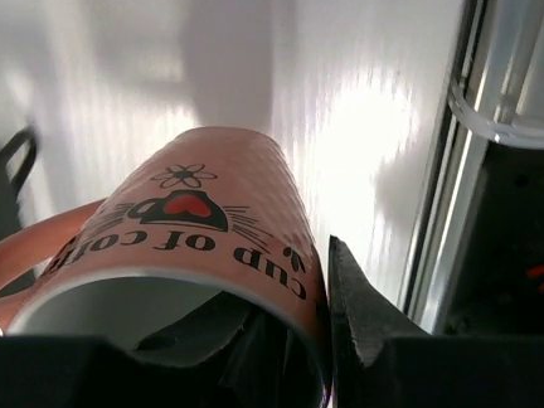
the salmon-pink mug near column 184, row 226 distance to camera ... 10.8 cm
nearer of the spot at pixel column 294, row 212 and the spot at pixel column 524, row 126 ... the spot at pixel column 294, row 212
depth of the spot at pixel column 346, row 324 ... 8.5 cm
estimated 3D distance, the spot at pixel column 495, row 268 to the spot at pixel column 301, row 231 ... 13.9 cm
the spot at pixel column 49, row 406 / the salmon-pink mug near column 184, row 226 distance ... 7.5 cm
